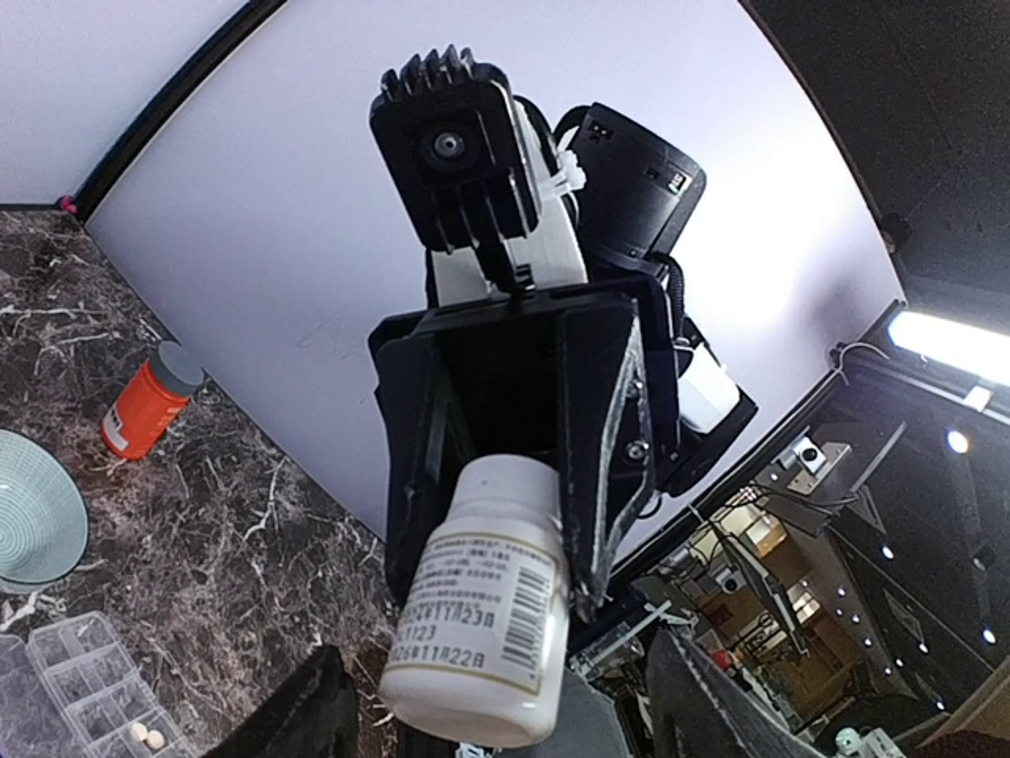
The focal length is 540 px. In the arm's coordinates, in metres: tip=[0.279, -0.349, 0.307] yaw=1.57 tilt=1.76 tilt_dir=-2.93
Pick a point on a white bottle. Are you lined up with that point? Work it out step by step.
White bottle: pixel (475, 667)
Spot straight below the gripper: (504, 668)
Gap right in the picture ≈ -0.009 m
Gap up in the picture ≈ -0.010 m
Picture right, in the arm's axes = (cos(yaw), sin(yaw)) = (cos(1.57), sin(1.57)) = (0.001, 1.000)
Picture up, in the arm's axes = (-sin(yaw), cos(yaw)) = (-1.000, 0.001)
Move = gap right · picture right + gap up · picture up = -0.009 · (0.001, 1.000) + (-0.010) · (-1.000, 0.001) = (0.010, -0.009) m
New position = tip + move = (0.279, -0.349) + (0.010, -0.009) = (0.289, -0.358) m
Distance to move = √(0.010² + (-0.009)²) = 0.013 m
Lined up (within 0.02 m)? 0.013 < 0.02, so yes
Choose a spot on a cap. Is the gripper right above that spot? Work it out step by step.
Cap: pixel (177, 370)
Spot straight below the gripper: (504, 668)
Gap right in the picture ≈ -0.199 m
Gap up in the picture ≈ 0.313 m
Picture right, in the arm's axes = (cos(yaw), sin(yaw)) = (cos(1.57), sin(1.57)) = (0.001, 1.000)
Picture up, in the arm's axes = (-sin(yaw), cos(yaw)) = (-1.000, 0.001)
Move = gap right · picture right + gap up · picture up = -0.199 · (0.001, 1.000) + 0.313 · (-1.000, 0.001) = (-0.313, -0.199) m
New position = tip + move = (0.279, -0.349) + (-0.313, -0.199) = (-0.034, -0.548) m
Distance to move = √((-0.313)² + (-0.199)²) = 0.371 m
Lined up (within 0.02 m)? 0.371 ≥ 0.02, so no
